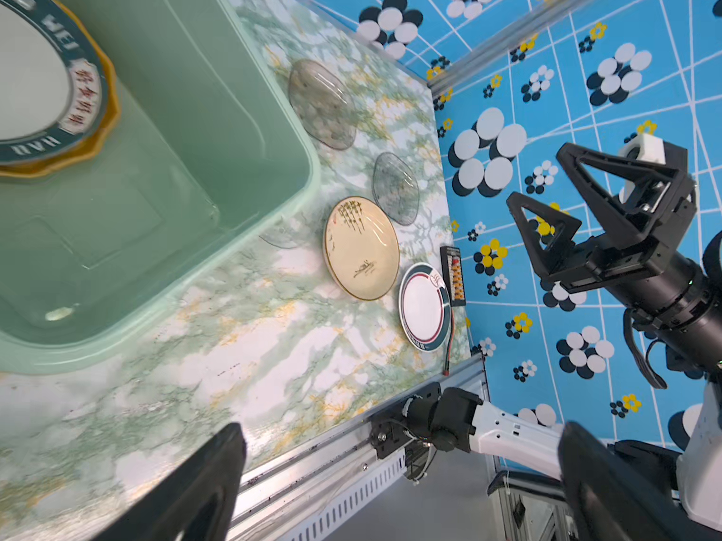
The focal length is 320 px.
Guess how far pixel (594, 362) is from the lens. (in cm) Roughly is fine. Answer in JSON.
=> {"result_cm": 65}
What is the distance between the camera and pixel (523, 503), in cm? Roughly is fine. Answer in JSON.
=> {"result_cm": 81}
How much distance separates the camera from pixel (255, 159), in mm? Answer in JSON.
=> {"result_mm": 355}
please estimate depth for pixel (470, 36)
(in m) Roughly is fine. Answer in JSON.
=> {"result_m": 0.76}
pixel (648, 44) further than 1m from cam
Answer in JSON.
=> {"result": false}
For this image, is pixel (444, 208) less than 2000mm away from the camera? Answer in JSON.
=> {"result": true}
